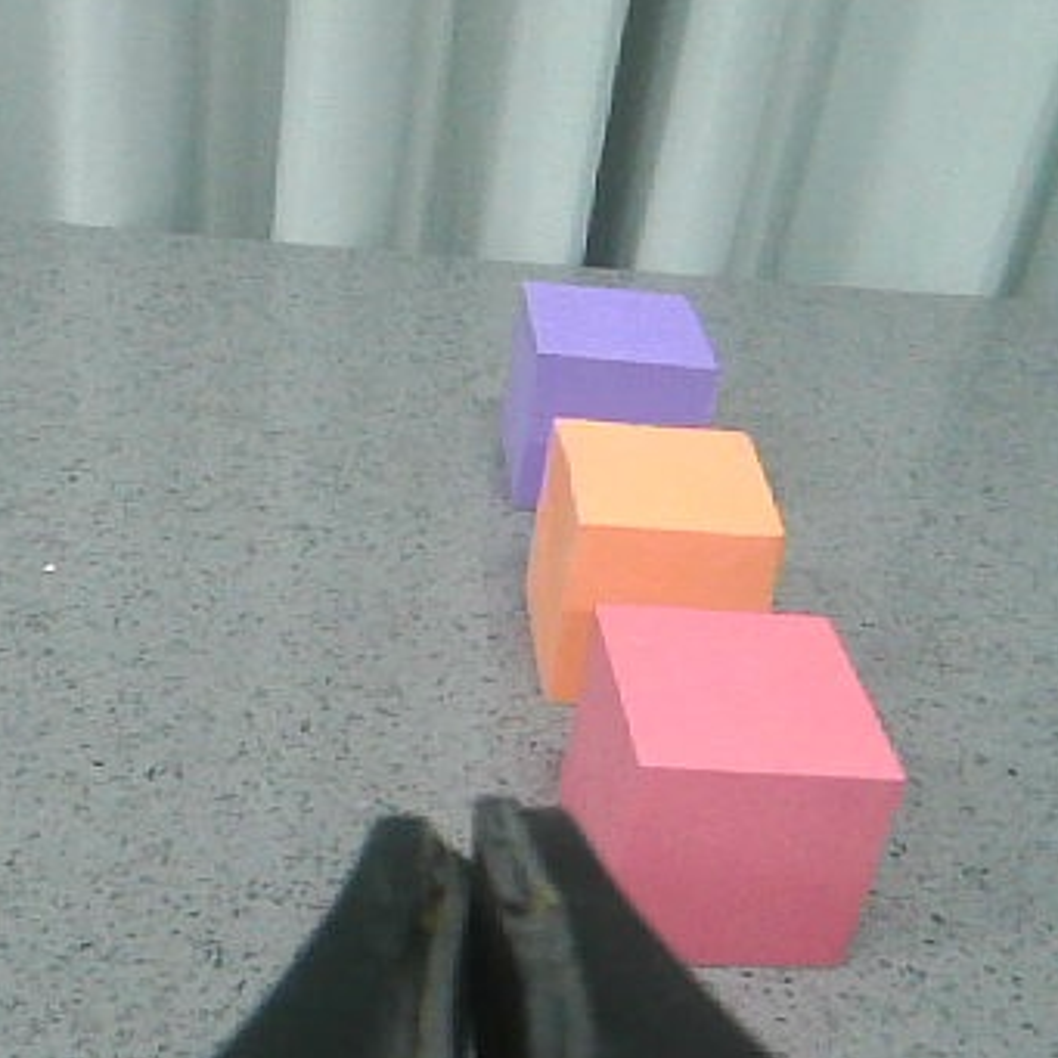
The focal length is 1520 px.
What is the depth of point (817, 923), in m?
0.35
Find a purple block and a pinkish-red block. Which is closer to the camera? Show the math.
Purple block: pixel (597, 355), depth ≈ 49.8 cm
Pinkish-red block: pixel (733, 774), depth ≈ 32.6 cm
Depths: 32.6 < 49.8
Answer: pinkish-red block
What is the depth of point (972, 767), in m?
0.43
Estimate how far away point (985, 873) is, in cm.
39.8
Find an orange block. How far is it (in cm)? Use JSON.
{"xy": [659, 513], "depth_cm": 41.1}
